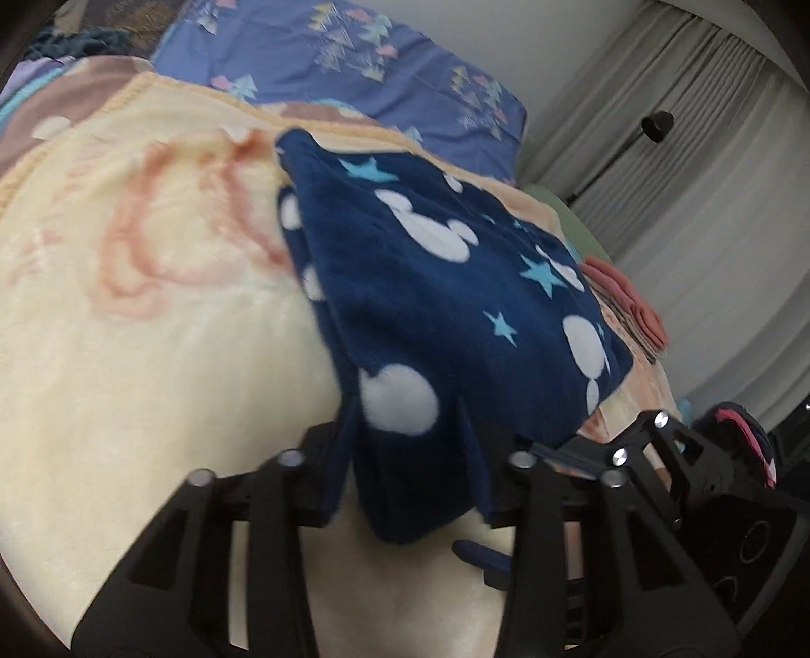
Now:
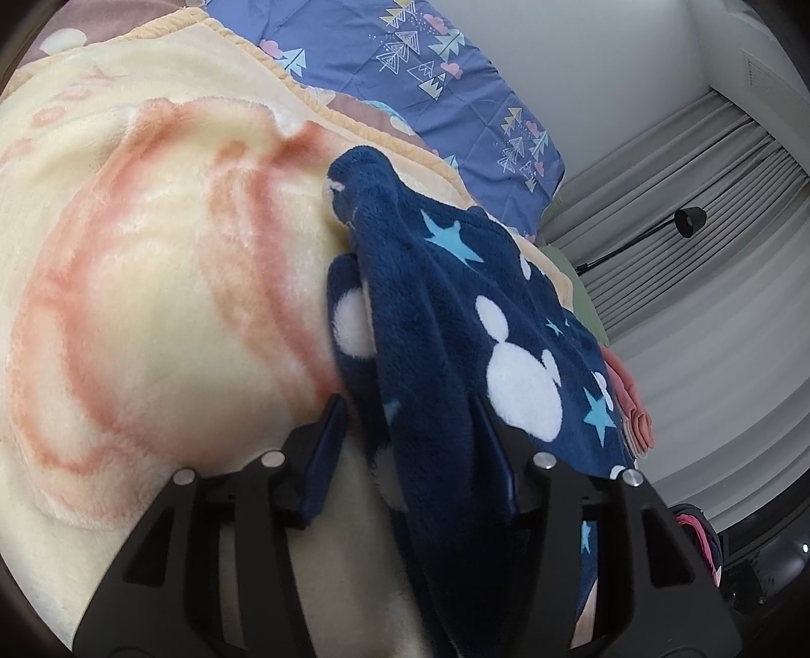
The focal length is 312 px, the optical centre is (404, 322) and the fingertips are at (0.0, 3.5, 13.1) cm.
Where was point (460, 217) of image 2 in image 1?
[379, 156]
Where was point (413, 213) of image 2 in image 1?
[332, 160]
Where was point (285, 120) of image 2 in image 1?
[237, 133]
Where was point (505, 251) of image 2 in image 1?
[425, 172]
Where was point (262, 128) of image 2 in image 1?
[222, 142]
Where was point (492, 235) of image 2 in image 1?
[410, 163]
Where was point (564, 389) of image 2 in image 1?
[485, 248]
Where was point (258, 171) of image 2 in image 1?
[225, 166]
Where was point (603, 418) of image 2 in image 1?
[548, 277]
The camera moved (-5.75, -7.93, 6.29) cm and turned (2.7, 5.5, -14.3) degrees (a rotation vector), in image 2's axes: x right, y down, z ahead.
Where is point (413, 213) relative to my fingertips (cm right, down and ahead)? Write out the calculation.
In image 1: (332, 160)
Lens distortion: too large to triangulate
Estimated depth ≈ 17.6 cm
Right of the camera ≈ 0.5 cm
Down from the camera ≈ -6.5 cm
From the fingertips = (right, down, depth) - fingertips = (0.5, -6.5, 17.6) - (0.0, 3.5, 13.1) = (0.5, -10.0, 4.5) cm
Is that point where the fingertips would close? no
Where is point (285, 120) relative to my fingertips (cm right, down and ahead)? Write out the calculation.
In image 1: (237, 133)
Lens distortion: too large to triangulate
Estimated depth ≈ 15.6 cm
Right of the camera ≈ -7.6 cm
Down from the camera ≈ -12.8 cm
From the fingertips = (right, down, depth) - fingertips = (-7.6, -12.8, 15.6) - (0.0, 3.5, 13.1) = (-7.6, -16.3, 2.5) cm
Is that point where the fingertips would close? no
